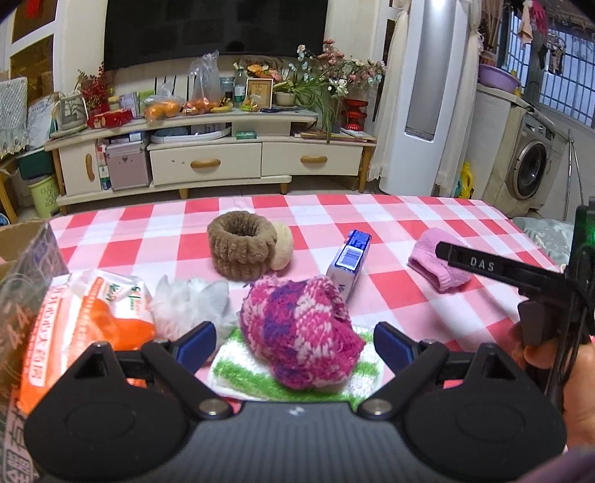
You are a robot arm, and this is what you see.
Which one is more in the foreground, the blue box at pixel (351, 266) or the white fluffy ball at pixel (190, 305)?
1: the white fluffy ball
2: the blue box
1
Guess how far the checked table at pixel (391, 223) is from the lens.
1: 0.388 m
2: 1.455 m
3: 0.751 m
1
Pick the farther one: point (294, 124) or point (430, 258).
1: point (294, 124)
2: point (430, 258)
1
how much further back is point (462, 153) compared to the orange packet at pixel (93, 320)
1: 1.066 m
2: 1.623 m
1
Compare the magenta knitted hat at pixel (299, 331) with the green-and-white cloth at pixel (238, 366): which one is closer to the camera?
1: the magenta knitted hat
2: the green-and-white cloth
1
